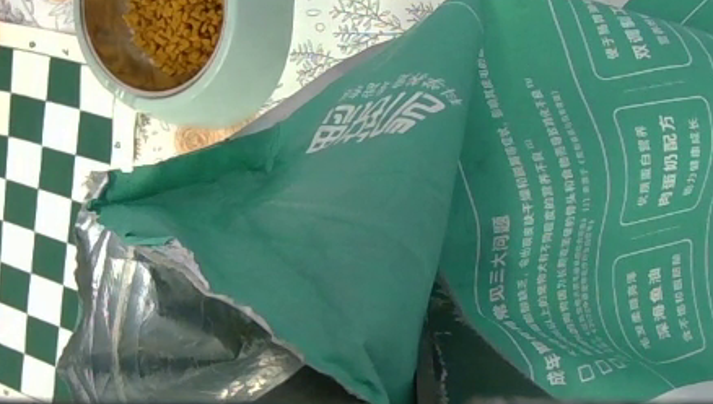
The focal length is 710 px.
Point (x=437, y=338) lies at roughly 10.2 cm from the camera.
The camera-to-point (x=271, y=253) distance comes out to 11.1 cm.
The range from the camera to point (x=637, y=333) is 17.3 cm.
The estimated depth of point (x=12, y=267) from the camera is 63.4 cm.
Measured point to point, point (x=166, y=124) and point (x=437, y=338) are 47.5 cm apart.
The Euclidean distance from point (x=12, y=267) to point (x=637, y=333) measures 58.9 cm.
